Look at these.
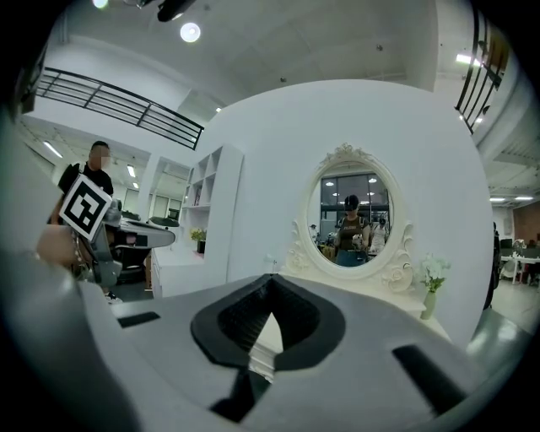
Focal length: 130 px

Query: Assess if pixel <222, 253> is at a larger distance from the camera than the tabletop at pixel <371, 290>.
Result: yes
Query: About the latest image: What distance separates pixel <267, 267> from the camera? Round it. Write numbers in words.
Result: seventy-six centimetres
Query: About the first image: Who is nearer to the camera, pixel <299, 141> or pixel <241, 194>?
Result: pixel <299, 141>
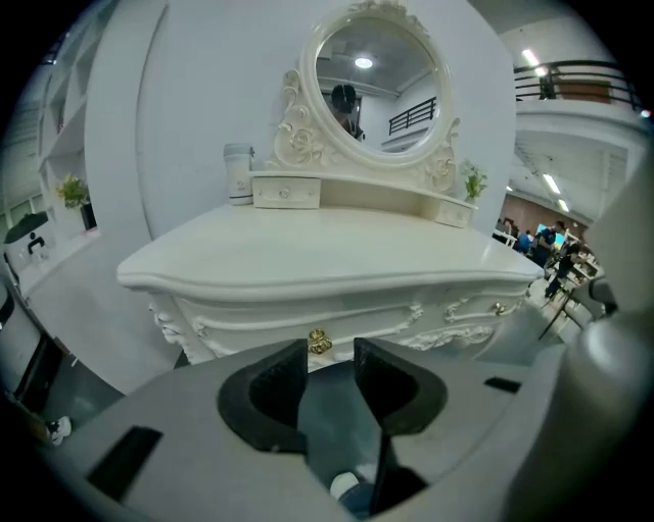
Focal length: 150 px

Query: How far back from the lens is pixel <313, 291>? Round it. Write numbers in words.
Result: fourteen centimetres
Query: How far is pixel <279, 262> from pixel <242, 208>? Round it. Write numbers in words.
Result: thirty-two centimetres
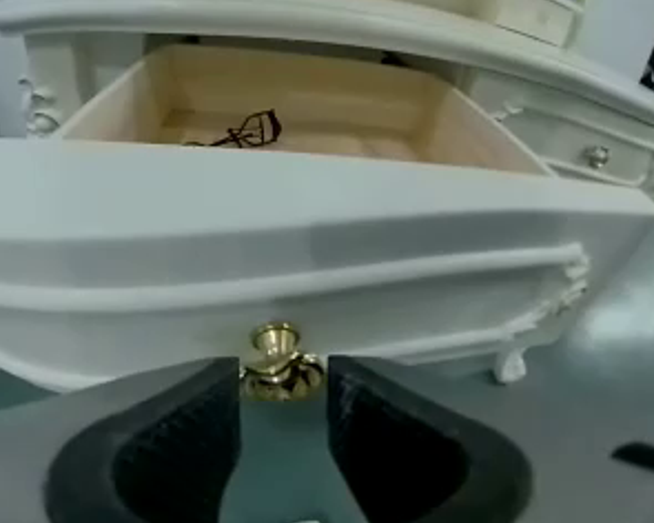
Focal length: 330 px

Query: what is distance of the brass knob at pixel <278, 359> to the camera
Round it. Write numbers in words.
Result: twelve centimetres
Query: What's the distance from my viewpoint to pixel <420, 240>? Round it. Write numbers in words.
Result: twelve centimetres
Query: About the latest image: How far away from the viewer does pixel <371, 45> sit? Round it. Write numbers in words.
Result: twenty-five centimetres
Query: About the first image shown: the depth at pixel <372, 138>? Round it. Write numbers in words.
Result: fifty-seven centimetres
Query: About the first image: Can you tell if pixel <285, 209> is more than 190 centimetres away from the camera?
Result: no
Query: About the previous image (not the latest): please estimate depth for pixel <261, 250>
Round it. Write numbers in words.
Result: eighteen centimetres
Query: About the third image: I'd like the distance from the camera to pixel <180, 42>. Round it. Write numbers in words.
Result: twenty-six centimetres
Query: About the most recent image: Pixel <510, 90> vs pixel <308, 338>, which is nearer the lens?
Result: pixel <308, 338>
